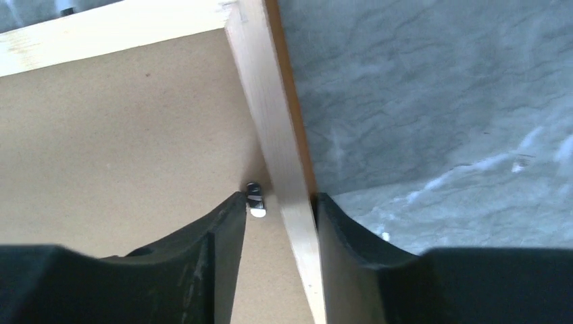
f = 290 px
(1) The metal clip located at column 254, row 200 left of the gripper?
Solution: Yes
